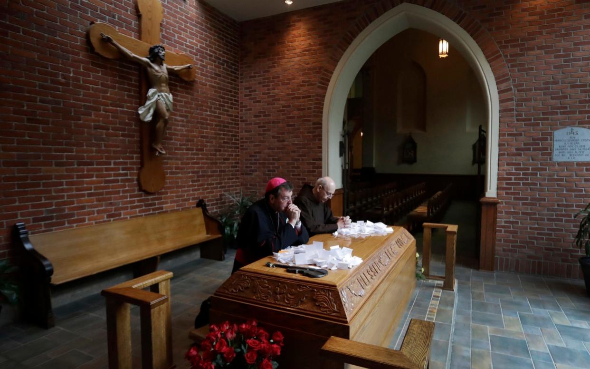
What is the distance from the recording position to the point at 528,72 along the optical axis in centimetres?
486

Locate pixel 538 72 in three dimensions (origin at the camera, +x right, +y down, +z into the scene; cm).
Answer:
(332, -152, 481)

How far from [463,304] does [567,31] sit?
151 inches

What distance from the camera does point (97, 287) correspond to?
14.1 feet

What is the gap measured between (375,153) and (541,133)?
948cm

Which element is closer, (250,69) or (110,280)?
(110,280)

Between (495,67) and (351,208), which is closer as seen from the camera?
(495,67)

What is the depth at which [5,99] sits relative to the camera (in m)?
3.46

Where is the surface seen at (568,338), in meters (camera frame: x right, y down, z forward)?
(2.48, 1.40, 3.21)

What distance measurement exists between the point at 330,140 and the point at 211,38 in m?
2.74

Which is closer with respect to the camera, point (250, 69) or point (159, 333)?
point (159, 333)

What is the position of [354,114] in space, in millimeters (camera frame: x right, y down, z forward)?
(2464, -2899, 14719)

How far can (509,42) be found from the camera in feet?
16.3

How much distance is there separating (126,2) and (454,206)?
1110 centimetres

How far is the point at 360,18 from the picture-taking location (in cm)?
586

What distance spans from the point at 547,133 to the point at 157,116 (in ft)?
17.6

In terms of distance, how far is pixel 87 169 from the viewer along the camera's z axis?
4234 mm

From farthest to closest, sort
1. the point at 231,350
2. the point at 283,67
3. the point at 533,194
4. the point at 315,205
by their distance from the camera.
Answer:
the point at 283,67
the point at 533,194
the point at 315,205
the point at 231,350

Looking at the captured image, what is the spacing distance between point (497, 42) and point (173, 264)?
574 cm

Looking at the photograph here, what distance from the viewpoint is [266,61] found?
662cm

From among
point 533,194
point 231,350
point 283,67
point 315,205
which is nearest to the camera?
point 231,350

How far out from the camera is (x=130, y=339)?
2152 millimetres

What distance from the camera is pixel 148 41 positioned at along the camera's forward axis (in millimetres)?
4914
